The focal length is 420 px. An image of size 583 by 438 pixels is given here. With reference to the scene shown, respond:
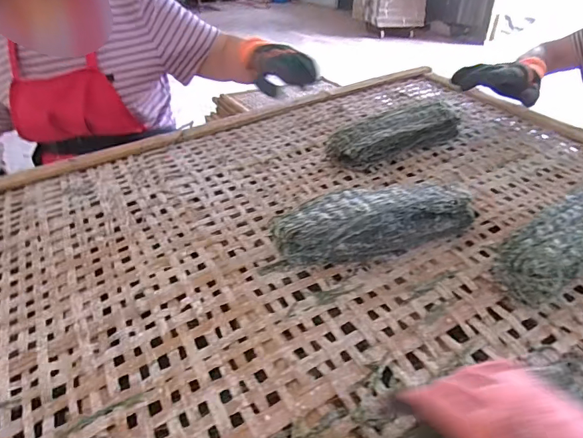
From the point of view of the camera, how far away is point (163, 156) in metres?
0.684

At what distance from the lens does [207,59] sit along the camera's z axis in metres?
0.872

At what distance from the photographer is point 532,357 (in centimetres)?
37.5

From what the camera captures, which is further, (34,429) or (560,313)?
(560,313)

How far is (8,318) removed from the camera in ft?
1.396

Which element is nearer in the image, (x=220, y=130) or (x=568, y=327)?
(x=568, y=327)

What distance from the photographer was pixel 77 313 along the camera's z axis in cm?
42.0

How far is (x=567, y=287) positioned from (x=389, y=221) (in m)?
0.196

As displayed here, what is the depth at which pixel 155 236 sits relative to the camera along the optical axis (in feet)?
1.646

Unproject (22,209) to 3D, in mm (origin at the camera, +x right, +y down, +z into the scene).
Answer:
(-373, -13, 576)

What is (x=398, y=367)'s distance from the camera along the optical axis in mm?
361

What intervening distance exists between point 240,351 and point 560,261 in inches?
12.26

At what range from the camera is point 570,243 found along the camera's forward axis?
16.12 inches

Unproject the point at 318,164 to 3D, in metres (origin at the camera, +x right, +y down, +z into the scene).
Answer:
(0.041, -0.084, 0.637)

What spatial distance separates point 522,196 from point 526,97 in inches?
6.97

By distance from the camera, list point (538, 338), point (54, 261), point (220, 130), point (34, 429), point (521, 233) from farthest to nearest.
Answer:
point (220, 130) → point (54, 261) → point (521, 233) → point (538, 338) → point (34, 429)

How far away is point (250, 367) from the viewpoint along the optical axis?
36.2 cm

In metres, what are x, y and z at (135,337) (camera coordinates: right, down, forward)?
(-0.147, 0.111, 0.393)

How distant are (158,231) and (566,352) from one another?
1.460 feet

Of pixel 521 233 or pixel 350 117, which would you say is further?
pixel 350 117

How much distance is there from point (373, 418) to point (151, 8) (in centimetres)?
78.9

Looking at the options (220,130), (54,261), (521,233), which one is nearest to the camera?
(521,233)

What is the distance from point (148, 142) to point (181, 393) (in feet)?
1.619
